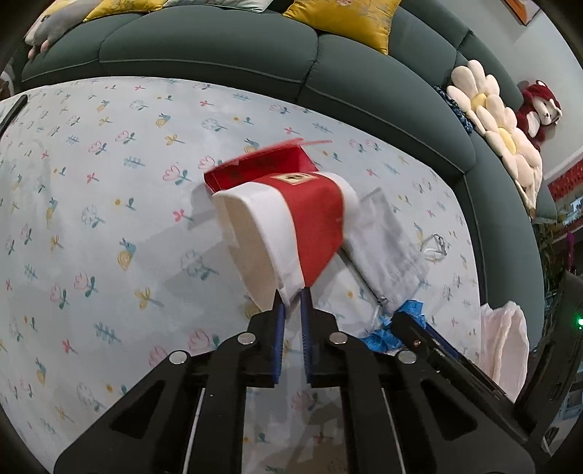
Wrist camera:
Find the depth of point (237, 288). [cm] Approx. 14.3 cm
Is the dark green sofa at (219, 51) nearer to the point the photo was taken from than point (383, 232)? No
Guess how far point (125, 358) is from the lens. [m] Approx. 0.099 m
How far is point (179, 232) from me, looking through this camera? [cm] Approx. 14.4 cm
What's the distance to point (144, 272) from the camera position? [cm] Approx. 12.5 cm
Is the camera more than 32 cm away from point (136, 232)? No
